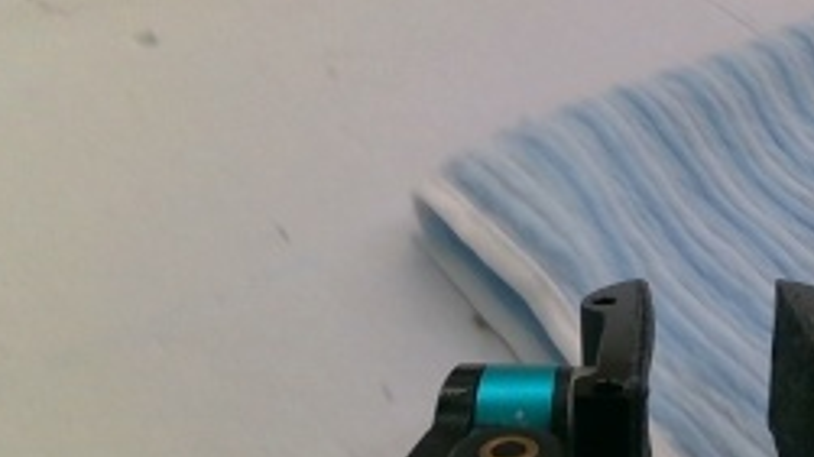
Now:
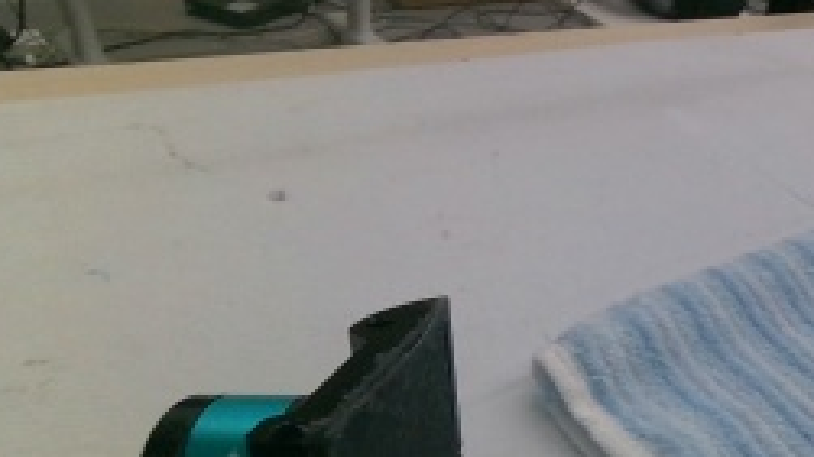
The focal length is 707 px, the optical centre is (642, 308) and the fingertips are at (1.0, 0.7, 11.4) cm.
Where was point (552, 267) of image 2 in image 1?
[450, 100]
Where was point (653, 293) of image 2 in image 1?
[558, 116]
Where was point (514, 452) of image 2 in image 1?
[387, 294]
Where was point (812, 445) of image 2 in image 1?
[705, 281]
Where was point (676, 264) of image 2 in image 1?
[585, 85]
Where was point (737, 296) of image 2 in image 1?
[650, 116]
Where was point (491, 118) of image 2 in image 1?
out of view
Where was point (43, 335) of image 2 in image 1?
out of view
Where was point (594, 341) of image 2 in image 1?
[490, 169]
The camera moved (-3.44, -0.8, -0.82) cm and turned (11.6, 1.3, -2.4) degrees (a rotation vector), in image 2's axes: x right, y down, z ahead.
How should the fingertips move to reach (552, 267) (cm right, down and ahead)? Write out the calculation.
Same point in image 1: (450, 100)
Lens distortion: small
Without the rotation = (450, 100) rotated by (-11.6, -1.3, 2.4) degrees = (446, 240)
Shift in x = 446 - 552 = -106 px
Pixels from centre = 446 - 642 = -196 px
Depth = (focal length * move right - pixels from centre * move ahead) / shift = (707 * (-3.44) - (-196) * (-0.82)) / (-106) = (-2432.08 - 160.72) / (-106) = -2592.8 / (-106) = 24.5 cm
Right of the camera = (x - centre x) * depth / focal length = (552 - 642) * 24.5 / 707 = -3.1 cm
Down from the camera = (y - centre y) * depth / focal length = (267 - 308) * 24.5 / 707 = -1.4 cm
From the fingertips = (right, down, depth) - fingertips = (-3.1, -1.4, 24.5) - (1.0, 0.7, 11.4) = (-4.1, -2.1, 13.1) cm
Would closing now pinch that exact spot? no
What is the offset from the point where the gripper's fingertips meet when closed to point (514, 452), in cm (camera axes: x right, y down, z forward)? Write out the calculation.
Same point in image 1: (387, 294)
Lens distortion: small
Without the rotation = (387, 294) rotated by (-11.6, -1.3, 2.4) degrees = (362, 428)
Shift in x = 362 - 514 = -152 px
Pixels from centre = 362 - 642 = -280 px
Depth = (focal length * move right - pixels from centre * move ahead) / shift = (707 * (-3.44) - (-280) * (-0.82)) / (-152) = (-2432.08 - 229.6) / (-152) = -2661.68 / (-152) = 17.5 cm
Right of the camera = (x - centre x) * depth / focal length = (514 - 642) * 17.5 / 707 = -3.2 cm
Down from the camera = (y - centre y) * depth / focal length = (452 - 308) * 17.5 / 707 = 3.6 cm
From the fingertips = (right, down, depth) - fingertips = (-3.2, 3.6, 17.5) - (1.0, 0.7, 11.4) = (-4.2, 2.9, 6.1) cm
Would closing now pinch that exact spot? no
